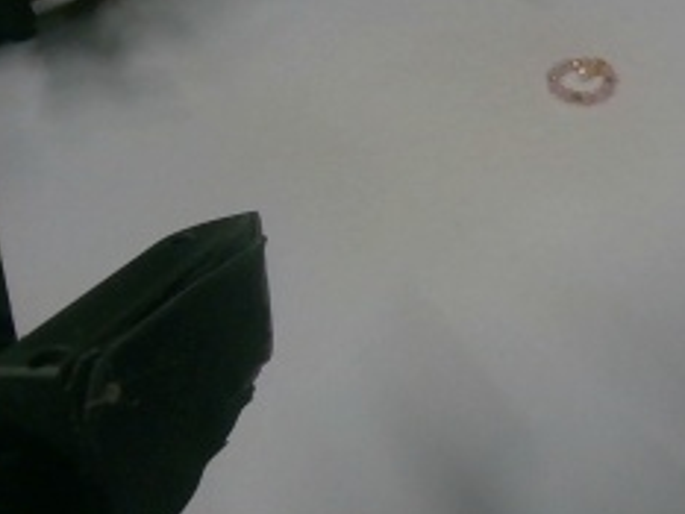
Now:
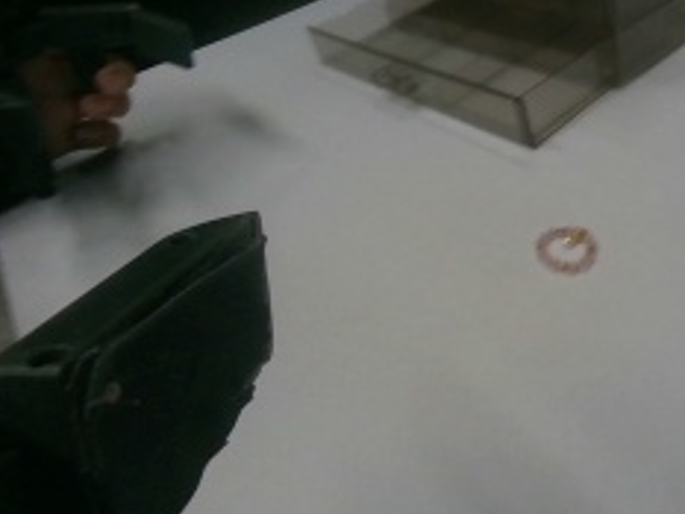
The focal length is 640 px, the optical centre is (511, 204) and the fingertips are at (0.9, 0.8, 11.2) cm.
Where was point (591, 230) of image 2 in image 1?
[609, 61]
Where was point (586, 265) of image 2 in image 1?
[602, 96]
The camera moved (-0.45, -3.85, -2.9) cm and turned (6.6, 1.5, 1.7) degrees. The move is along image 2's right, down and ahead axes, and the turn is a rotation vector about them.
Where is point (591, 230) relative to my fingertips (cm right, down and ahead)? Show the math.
In image 1: (609, 61)
Lens distortion: small
With the camera's turn undone = (609, 61) rotated by (-6.6, -1.5, -1.7) degrees = (587, 135)
Disparity in y = 135 − 230 = -95 px
Pixels from centre = 135 − 204 = -69 px
Depth = (focal length × move down − pixels from centre × move ahead) / disparity = (640 × (-3.85) − (-69) × (-2.9)) / (-95) = (-2464 − 200.1) / (-95) = -2664.1 / (-95) = 28.0 cm
Right of the camera = (x − centre x) × depth / focal length = (591 − 511) × 28.0 / 640 = 3.5 cm
Down from the camera = (y − centre y) × depth / focal length = (230 − 204) × 28.0 / 640 = 1.1 cm
From the fingertips = (right, down, depth) − fingertips = (3.5, 1.1, 28.0) − (0.9, 0.8, 11.2) = (2.6, 0.3, 16.8) cm
If I closed now, would that point be between the fingertips? no
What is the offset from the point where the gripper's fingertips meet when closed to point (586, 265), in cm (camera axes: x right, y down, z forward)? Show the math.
In image 1: (602, 96)
Lens distortion: small
With the camera's turn undone = (602, 96) rotated by (-6.6, -1.5, -1.7) degrees = (582, 169)
Disparity in y = 169 − 265 = -96 px
Pixels from centre = 169 − 204 = -35 px
Depth = (focal length × move down − pixels from centre × move ahead) / disparity = (640 × (-3.85) − (-35) × (-2.9)) / (-96) = (-2464 − 101.5) / (-96) = -2565.5 / (-96) = 26.7 cm
Right of the camera = (x − centre x) × depth / focal length = (586 − 511) × 26.7 / 640 = 3.1 cm
Down from the camera = (y − centre y) × depth / focal length = (265 − 204) × 26.7 / 640 = 2.5 cm
From the fingertips = (right, down, depth) − fingertips = (3.1, 2.5, 26.7) − (0.9, 0.8, 11.2) = (2.2, 1.7, 15.5) cm
If I closed now, would that point be between the fingertips? no
